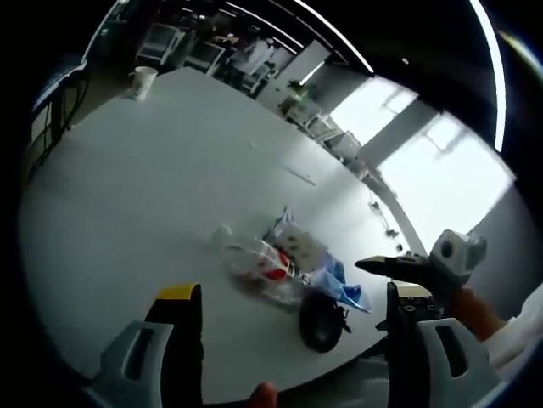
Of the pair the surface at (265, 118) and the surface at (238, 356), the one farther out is the surface at (265, 118).
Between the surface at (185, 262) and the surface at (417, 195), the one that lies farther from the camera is the surface at (417, 195).
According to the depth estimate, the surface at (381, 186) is 253.8 centimetres from the camera.
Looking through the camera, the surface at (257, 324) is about 21.7 centimetres away.
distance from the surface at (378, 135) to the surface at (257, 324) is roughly 364.8 centimetres
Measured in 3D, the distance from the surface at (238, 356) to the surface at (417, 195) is 279.6 centimetres.
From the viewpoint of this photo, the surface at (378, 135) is 297.2 centimetres away.
